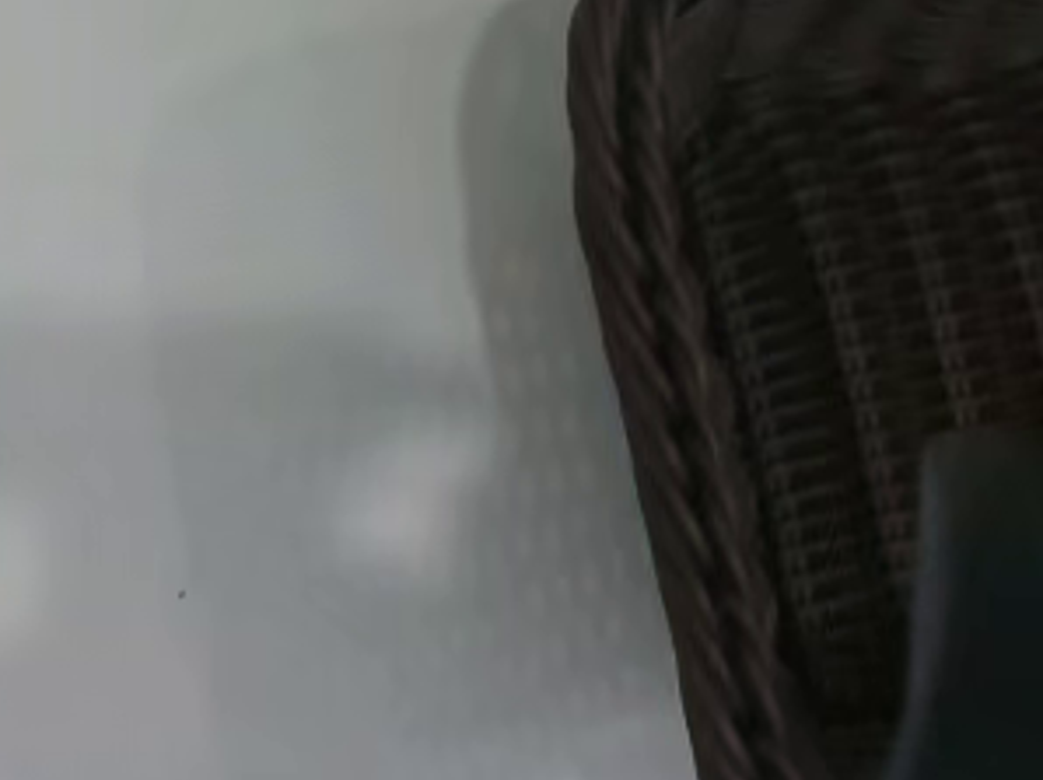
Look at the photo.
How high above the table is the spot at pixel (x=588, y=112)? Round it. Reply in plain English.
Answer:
Its height is 0.10 meters.
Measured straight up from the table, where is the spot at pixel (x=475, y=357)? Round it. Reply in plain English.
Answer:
It's 0.00 meters up.
